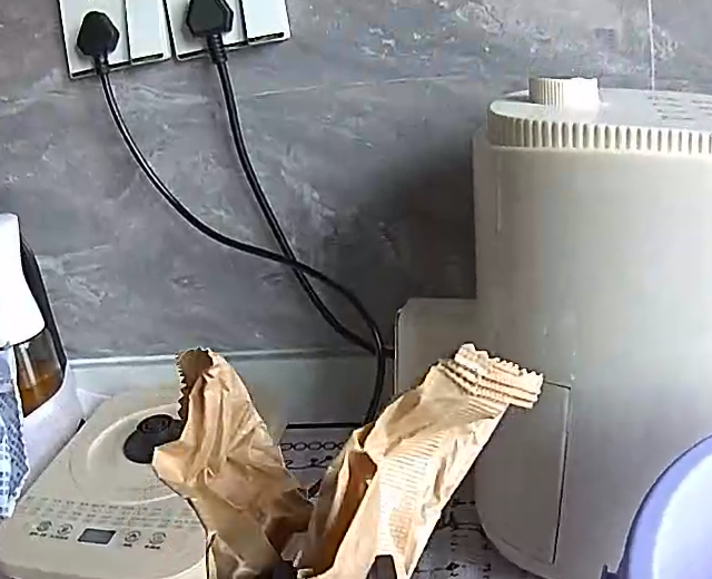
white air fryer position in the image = (x=672, y=329)
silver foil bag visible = NO
